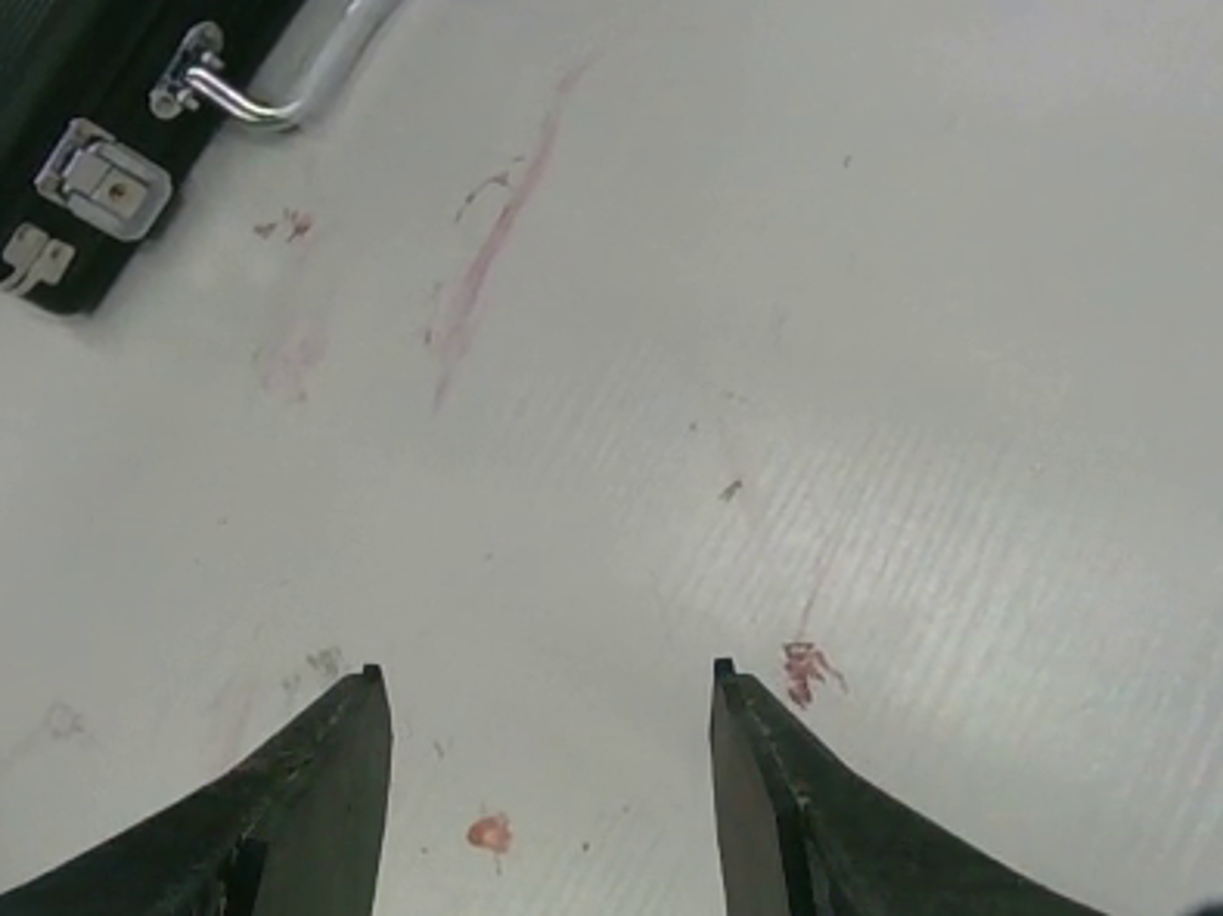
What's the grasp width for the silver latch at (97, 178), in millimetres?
39 mm.
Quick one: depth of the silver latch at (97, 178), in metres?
0.398 m.
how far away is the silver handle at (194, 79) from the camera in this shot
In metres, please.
0.395 m.
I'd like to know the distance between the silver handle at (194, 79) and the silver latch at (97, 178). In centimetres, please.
4.5 cm.
